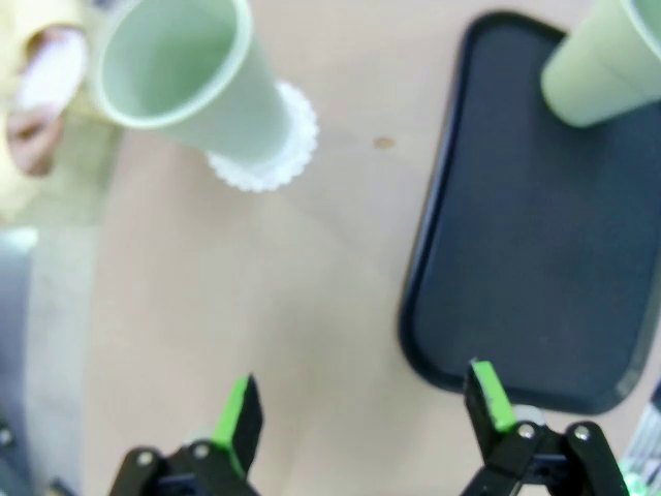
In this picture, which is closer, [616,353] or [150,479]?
[150,479]

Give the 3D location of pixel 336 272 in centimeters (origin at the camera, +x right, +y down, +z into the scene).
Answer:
(0.4, 1.4, 29.9)

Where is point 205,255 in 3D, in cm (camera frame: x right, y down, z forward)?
(-10.7, 0.1, 30.8)

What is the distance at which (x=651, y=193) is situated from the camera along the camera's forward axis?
0.272m

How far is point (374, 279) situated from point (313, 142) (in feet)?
0.398

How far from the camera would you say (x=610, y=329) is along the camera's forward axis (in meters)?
0.280

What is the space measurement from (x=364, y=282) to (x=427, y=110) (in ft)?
0.497

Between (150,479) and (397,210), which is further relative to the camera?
(397,210)

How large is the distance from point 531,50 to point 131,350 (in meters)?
0.471

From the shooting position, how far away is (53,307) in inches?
48.73

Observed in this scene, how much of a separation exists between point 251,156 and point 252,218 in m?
0.057

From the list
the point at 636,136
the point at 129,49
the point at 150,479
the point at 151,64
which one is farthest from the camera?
the point at 636,136

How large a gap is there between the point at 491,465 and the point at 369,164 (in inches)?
9.81

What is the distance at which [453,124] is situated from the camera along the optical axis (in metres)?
0.280

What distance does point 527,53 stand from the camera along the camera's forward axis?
10.93 inches

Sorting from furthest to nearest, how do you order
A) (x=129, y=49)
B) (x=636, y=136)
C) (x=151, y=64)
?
1. (x=636, y=136)
2. (x=151, y=64)
3. (x=129, y=49)

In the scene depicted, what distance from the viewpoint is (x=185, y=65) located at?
0.674 feet

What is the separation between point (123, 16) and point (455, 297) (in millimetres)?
299

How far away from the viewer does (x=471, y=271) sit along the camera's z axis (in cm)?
29.0

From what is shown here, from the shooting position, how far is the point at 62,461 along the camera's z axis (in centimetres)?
127.5

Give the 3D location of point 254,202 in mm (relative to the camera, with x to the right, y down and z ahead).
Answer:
(-63, -43, 302)

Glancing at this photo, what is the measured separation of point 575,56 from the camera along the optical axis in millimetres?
203
